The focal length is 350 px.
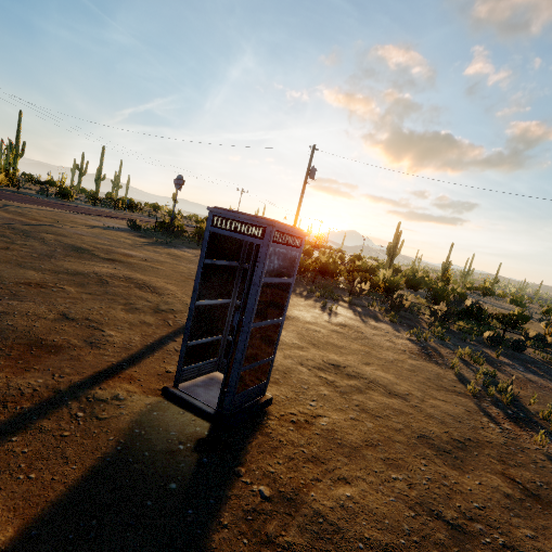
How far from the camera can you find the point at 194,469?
3.52m

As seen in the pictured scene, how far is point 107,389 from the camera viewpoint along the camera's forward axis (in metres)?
4.62

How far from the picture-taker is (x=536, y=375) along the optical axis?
11.8 metres

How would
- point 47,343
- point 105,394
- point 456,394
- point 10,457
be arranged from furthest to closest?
point 456,394 → point 47,343 → point 105,394 → point 10,457

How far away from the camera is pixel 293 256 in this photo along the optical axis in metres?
4.85

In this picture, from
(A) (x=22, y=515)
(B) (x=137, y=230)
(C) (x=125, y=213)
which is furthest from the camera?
(C) (x=125, y=213)

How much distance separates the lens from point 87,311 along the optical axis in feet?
24.5

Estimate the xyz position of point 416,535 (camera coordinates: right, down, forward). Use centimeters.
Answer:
(144, 264, 329)

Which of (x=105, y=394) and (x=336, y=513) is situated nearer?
(x=336, y=513)

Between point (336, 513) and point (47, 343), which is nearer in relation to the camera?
point (336, 513)

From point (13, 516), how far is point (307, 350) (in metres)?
6.57

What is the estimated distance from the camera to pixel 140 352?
613 centimetres

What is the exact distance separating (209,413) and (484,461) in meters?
4.30

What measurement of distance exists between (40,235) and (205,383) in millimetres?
12780

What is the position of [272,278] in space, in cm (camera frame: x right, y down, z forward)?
(-4, 5, 447)

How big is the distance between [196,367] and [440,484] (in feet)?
12.1

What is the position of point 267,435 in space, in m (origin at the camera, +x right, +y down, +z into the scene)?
(-0.11, 2.11, 4.42)

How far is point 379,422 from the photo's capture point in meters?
5.56

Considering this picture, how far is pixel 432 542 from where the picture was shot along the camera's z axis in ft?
10.7

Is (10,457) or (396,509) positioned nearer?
(10,457)

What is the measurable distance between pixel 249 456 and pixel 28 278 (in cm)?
784

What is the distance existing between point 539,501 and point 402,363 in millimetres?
5033

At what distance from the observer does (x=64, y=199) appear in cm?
3843
